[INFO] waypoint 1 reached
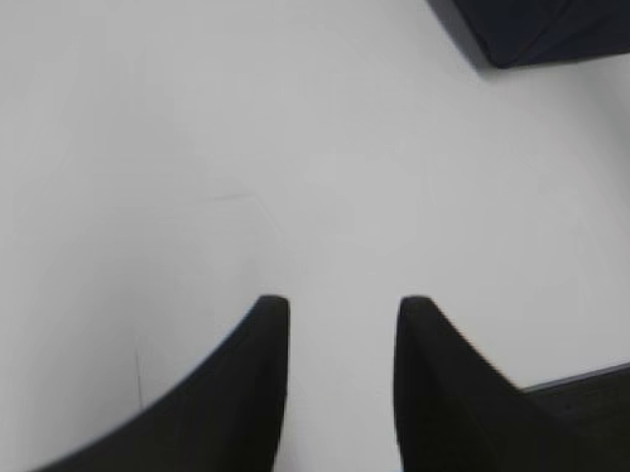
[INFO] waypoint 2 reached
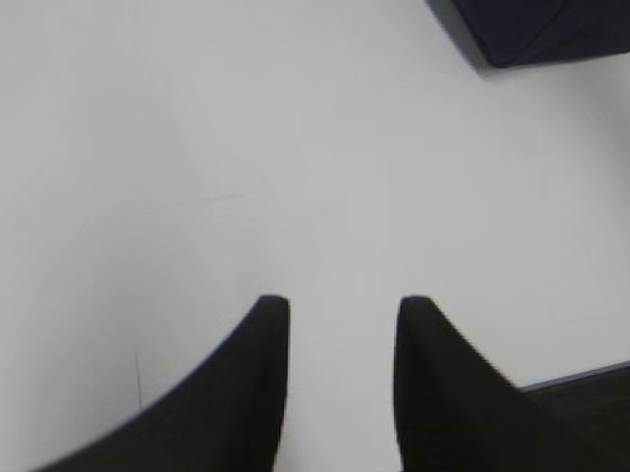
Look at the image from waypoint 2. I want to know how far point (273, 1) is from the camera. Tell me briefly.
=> The camera is separated from point (273, 1) by 50.7 centimeters.
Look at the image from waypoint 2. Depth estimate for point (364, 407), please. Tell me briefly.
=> Looking through the camera, point (364, 407) is about 35.8 centimeters away.
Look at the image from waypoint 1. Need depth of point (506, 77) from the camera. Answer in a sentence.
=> As far as I can tell, point (506, 77) is 46.3 centimeters from the camera.
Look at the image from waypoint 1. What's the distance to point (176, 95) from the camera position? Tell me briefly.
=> The z-distance from the camera to point (176, 95) is 46.5 centimeters.
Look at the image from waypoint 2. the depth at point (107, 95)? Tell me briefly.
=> The depth of point (107, 95) is 46.7 centimeters.
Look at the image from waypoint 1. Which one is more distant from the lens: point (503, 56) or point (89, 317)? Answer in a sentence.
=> Ranking point (503, 56) and point (89, 317) by depth, the farther comes out as point (503, 56).
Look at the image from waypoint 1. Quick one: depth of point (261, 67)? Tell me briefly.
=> Point (261, 67) appears at a camera distance of 47.6 centimeters.
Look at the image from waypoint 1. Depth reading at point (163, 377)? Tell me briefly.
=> Point (163, 377) lies at roughly 37.1 centimeters from the camera.
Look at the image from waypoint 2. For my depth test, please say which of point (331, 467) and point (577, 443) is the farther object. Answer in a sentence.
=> In terms of distance to the camera, between point (331, 467) and point (577, 443) the larger belongs to point (331, 467).
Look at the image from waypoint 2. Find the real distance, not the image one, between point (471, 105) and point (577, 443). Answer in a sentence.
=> Taking depth into account, point (471, 105) and point (577, 443) are 40.7 centimeters apart.
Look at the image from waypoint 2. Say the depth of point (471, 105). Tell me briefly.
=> The camera depth at point (471, 105) is 45.2 centimeters.
